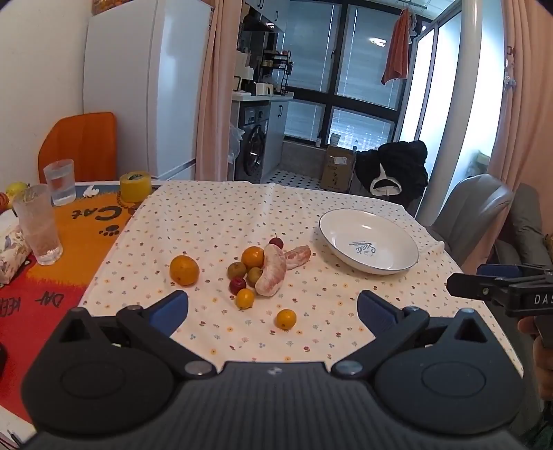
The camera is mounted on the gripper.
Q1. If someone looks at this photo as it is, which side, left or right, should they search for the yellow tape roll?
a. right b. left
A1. b

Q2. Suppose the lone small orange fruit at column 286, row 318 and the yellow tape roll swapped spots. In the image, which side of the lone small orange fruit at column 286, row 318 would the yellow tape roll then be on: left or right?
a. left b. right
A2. b

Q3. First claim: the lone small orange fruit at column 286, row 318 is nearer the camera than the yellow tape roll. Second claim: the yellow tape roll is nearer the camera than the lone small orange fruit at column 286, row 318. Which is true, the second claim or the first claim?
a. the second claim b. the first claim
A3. b

